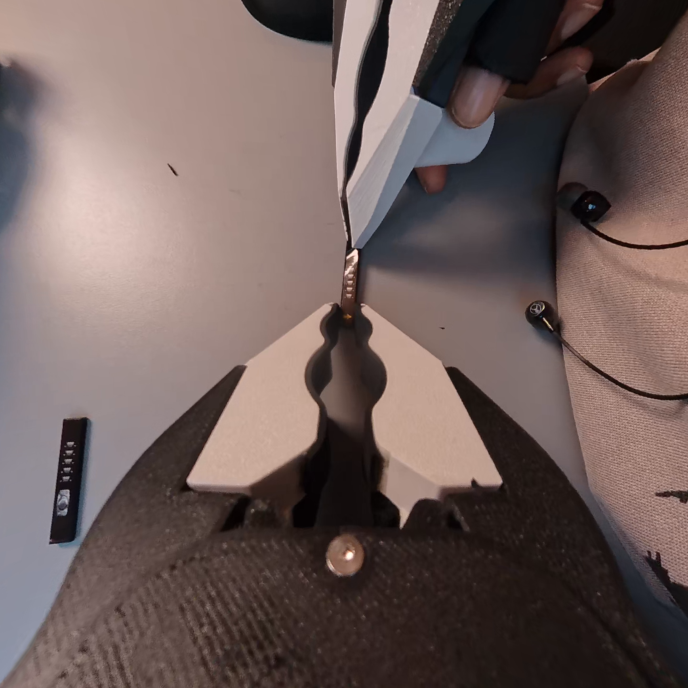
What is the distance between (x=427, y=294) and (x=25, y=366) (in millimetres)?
187

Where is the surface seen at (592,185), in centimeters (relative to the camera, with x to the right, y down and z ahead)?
(11.9, -7.6, 14.9)

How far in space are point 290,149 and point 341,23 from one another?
2.27 inches

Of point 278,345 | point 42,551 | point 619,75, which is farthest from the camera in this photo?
point 619,75

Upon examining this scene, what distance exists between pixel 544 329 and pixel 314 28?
0.209m

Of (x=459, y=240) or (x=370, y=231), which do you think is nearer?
(x=370, y=231)

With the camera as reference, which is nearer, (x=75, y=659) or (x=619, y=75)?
(x=75, y=659)

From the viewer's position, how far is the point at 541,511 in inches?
2.38

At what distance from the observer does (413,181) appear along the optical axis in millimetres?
172

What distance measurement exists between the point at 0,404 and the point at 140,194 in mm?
113

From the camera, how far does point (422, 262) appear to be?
0.164 meters

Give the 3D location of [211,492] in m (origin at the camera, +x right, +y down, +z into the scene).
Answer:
(-0.026, 0.029, 0.064)

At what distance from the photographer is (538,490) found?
64 mm

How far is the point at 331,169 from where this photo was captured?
170 millimetres

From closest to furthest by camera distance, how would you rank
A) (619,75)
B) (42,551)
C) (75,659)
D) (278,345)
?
(75,659), (278,345), (42,551), (619,75)

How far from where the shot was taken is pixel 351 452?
14.5cm

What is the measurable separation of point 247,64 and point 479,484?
0.234 m

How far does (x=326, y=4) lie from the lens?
17.0cm

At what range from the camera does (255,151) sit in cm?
16.9

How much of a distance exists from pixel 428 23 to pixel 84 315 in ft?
0.577

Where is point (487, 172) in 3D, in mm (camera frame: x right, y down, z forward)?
(81, -97, 175)

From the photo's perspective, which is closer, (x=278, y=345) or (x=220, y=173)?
(x=278, y=345)

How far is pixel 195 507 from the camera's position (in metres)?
0.061
